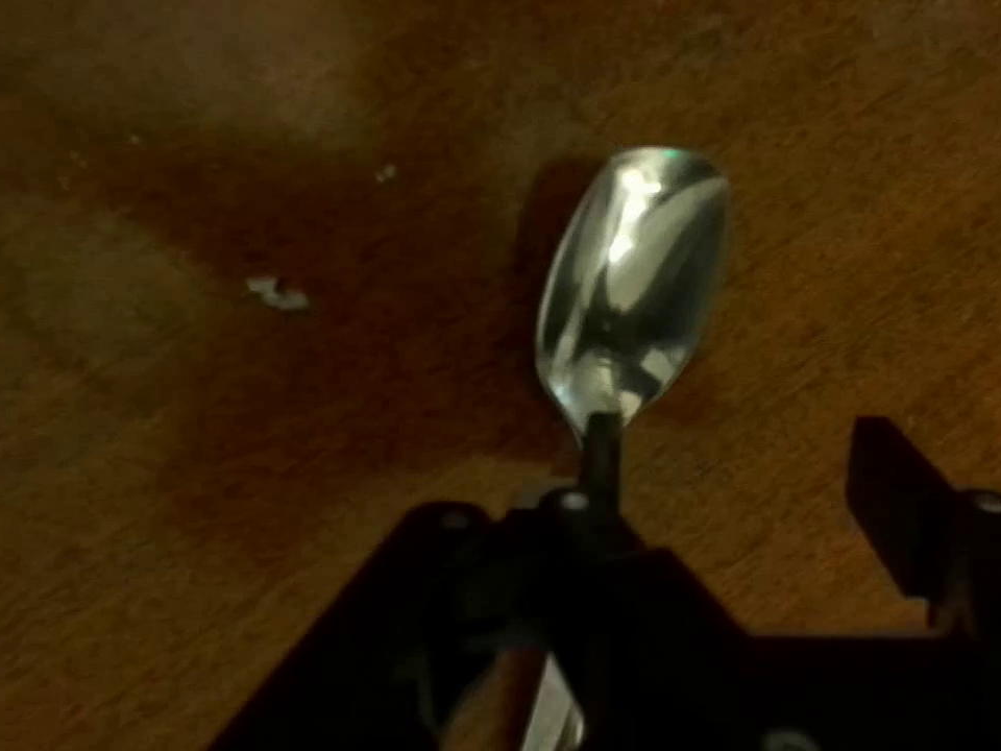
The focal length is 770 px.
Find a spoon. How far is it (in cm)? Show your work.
Location: (642, 271)
Endpoints: (579, 444), (674, 149)
Span in pixels = √((674 − 579)² + (444 − 149)²) = 310 px
Real span ≈ 6.9 cm
Distance from the camera = focal length × real span ÷ span in pixels = 770 × 6.9 ÷ 310 = 17.1 cm
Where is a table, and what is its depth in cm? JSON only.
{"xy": [912, 262], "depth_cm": 20.5}
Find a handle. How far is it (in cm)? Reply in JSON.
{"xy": [550, 716], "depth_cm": 18.9}
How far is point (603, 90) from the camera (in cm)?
16.3
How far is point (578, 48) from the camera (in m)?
0.159
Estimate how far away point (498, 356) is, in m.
0.167
